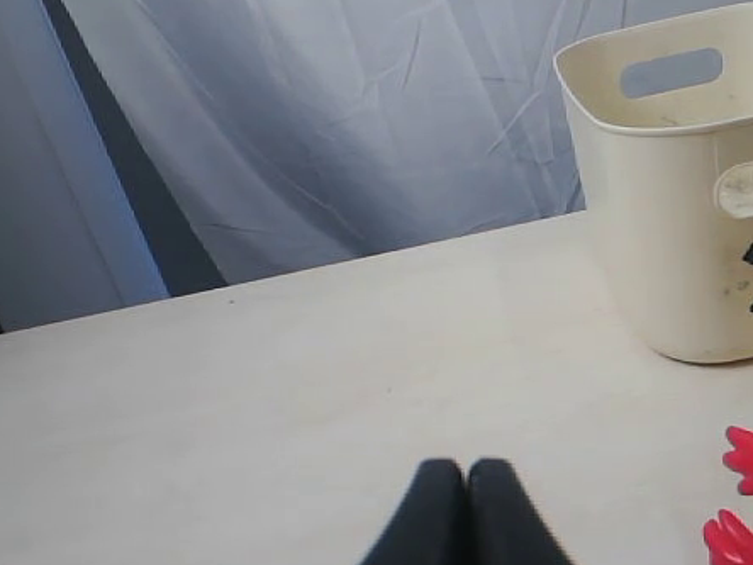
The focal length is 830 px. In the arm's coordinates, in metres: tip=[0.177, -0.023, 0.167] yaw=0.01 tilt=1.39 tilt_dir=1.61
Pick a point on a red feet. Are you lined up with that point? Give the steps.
Red feet: pixel (741, 557)
Spot straight below the gripper: below the picture
Offset right in the picture ≈ 0.077 m
Offset up in the picture ≈ 0.139 m
Picture right, in the arm's axes = (cos(yaw), sin(yaw)) = (cos(0.01), sin(0.01)) = (1.000, 0.010)
Picture up, in the arm's axes = (-sin(yaw), cos(yaw)) = (-0.010, 1.000)
Move = offset right × picture right + offset up × picture up = 0.077 × (1.000, 0.010) + 0.139 × (-0.010, 1.000) = (0.076, 0.140) m
Goal = tip + move = (0.177, -0.023) + (0.076, 0.140) = (0.253, 0.117) m
Distance to move = √(0.076² + 0.140²) = 0.159 m
Lined up (within 0.02 m)? 0.159 ≥ 0.02, so no
